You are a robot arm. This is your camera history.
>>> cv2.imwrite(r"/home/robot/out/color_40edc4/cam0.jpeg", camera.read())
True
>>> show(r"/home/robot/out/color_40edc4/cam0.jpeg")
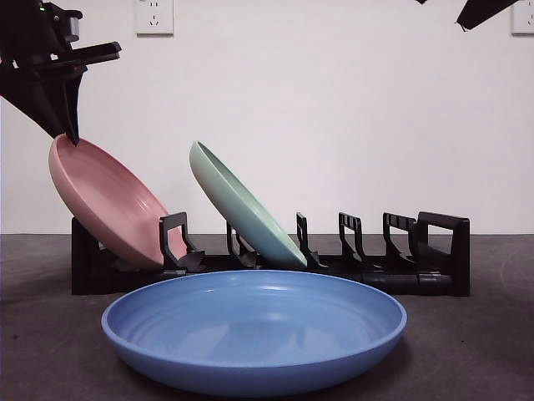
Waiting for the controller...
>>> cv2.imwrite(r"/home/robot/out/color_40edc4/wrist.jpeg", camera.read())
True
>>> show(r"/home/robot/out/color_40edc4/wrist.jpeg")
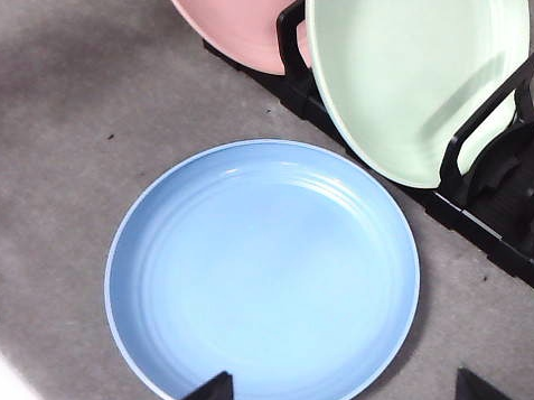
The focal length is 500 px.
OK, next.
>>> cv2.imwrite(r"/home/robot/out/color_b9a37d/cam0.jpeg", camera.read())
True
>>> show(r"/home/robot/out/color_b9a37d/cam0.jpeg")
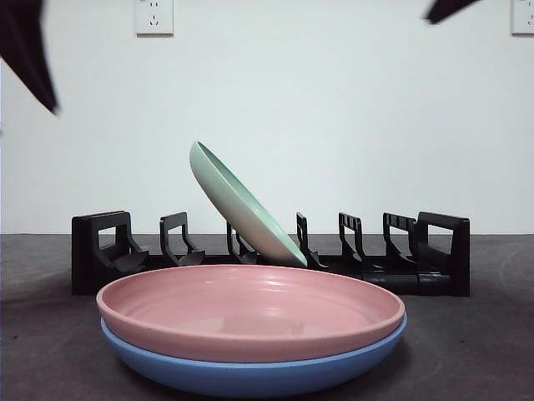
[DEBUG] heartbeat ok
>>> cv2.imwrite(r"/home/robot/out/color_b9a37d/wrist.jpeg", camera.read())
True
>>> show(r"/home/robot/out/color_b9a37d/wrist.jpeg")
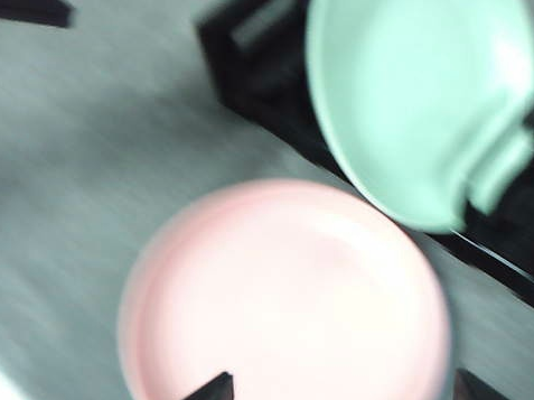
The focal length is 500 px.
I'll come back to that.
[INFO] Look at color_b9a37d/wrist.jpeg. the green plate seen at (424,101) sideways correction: Right 58 mm.
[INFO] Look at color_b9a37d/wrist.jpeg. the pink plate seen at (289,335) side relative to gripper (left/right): Left.
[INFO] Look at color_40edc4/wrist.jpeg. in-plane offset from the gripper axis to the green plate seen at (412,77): Right 49 mm, then up 67 mm.
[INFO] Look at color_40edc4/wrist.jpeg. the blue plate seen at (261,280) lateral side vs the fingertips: Left.
